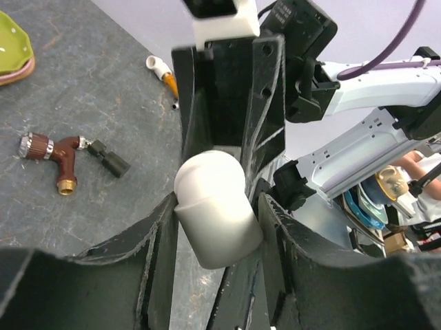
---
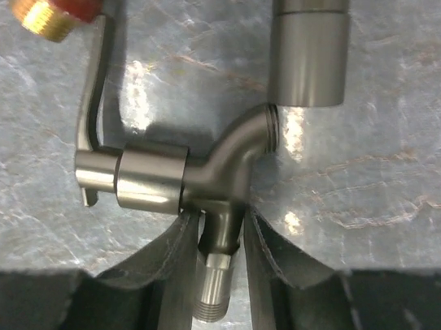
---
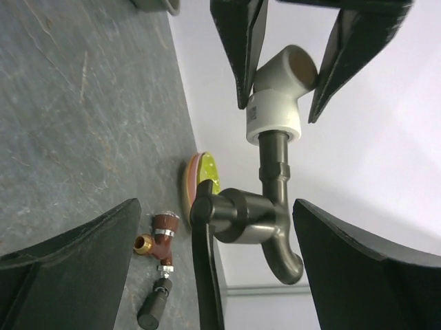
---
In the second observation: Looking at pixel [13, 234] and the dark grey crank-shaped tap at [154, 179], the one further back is pixel [13, 234].
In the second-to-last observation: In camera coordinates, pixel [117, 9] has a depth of 12.5 cm.
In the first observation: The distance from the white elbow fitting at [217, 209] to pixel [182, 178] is 2.6 cm.
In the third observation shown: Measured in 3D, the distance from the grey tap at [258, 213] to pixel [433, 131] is 74.8 cm.
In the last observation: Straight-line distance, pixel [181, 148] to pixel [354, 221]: 56.2 cm.
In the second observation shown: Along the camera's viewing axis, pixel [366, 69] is 12.6 cm out.
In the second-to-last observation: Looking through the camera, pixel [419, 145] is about 13.5 cm away.
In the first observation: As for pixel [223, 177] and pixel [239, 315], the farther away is pixel [239, 315].
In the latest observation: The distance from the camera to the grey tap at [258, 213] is 14.3 cm.
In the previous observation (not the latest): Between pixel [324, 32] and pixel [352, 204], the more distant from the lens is pixel [352, 204].
